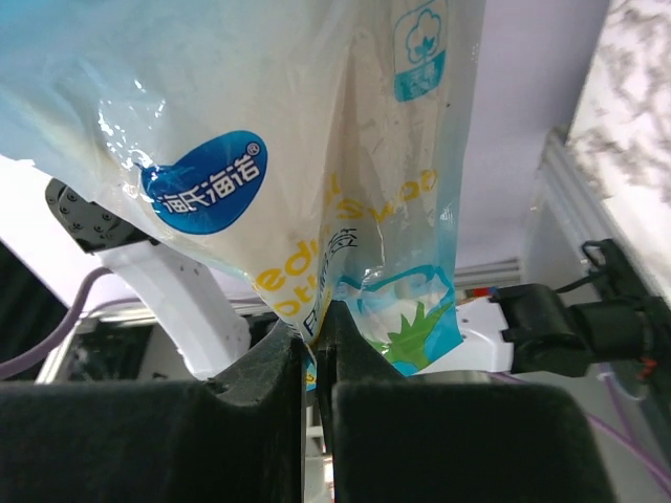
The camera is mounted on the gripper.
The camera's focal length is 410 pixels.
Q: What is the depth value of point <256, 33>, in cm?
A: It's 7.1cm away.
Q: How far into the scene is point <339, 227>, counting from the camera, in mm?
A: Close to 121mm.
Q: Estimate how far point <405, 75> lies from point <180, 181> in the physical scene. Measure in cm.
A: I get 5.7cm.
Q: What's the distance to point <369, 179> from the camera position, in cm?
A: I'd estimate 11.4cm.
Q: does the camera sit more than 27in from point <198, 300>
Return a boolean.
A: false
